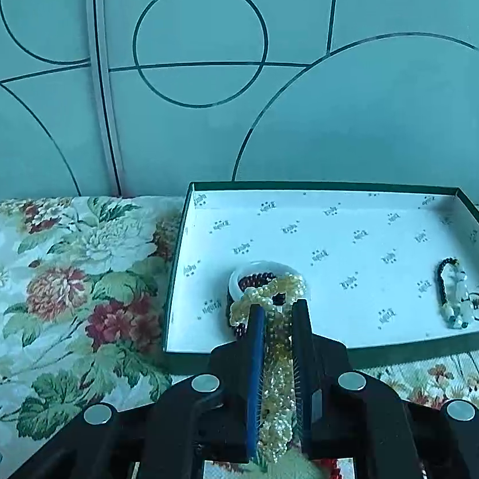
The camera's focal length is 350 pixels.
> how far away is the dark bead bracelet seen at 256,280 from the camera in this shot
302 mm
